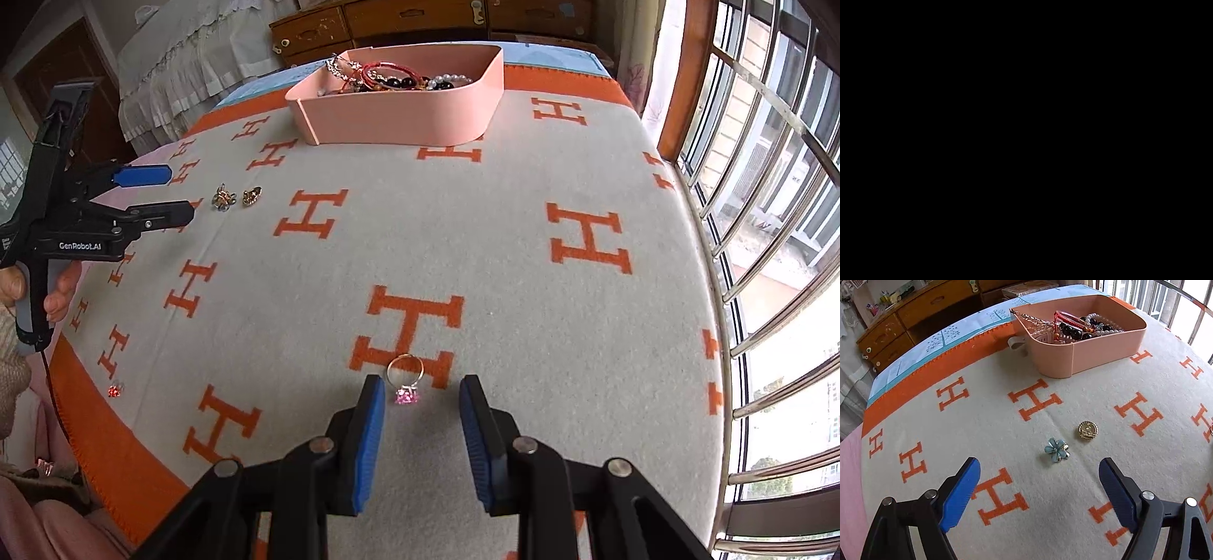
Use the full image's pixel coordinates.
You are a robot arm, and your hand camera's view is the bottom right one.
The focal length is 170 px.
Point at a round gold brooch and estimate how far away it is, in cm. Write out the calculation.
Position in the image: (1088, 430)
Edges: (1087, 420), (1087, 440)
Size in pixels = 440 − 420 = 20 px
Real size ≈ 1.9 cm
Distance from the camera = focal length × real size / size in pixels = 170 × 1.9 / 20 = 16.1 cm
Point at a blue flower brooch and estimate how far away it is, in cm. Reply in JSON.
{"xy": [1056, 449], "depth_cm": 14.7}
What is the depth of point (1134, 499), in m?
0.07
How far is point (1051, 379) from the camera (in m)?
0.20
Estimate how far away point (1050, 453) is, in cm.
15.2
